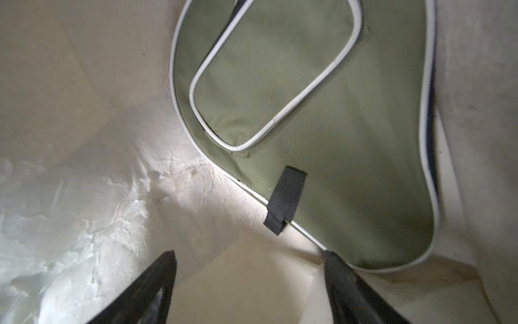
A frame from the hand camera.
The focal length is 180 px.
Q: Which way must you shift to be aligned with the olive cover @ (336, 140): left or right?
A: Right
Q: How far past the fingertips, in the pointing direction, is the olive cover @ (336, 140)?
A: 3.5 inches
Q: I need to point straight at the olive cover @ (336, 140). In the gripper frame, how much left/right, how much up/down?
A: 2.9 inches right, 1.2 inches up
